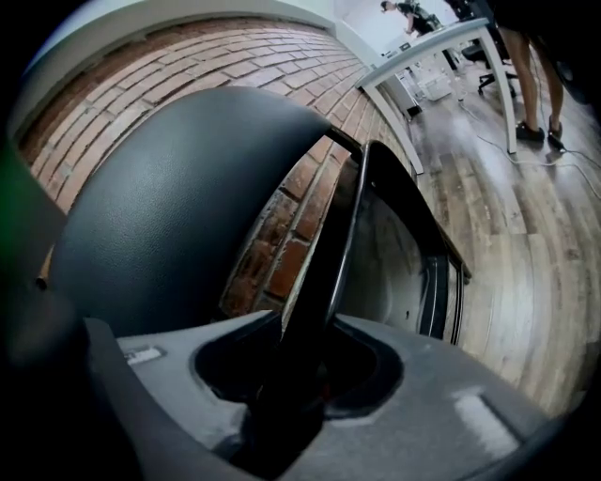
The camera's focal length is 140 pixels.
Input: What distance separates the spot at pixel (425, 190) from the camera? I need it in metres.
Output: approx. 0.744 m
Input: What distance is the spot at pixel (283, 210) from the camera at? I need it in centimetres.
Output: approx. 25.7 cm
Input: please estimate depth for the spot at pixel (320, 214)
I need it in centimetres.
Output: approx. 30.5 cm
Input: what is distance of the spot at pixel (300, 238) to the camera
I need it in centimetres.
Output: approx. 27.4 cm
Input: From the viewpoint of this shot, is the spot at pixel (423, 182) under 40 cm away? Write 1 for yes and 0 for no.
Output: 0
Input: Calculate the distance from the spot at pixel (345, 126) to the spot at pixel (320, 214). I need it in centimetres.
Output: approx. 35.7 cm
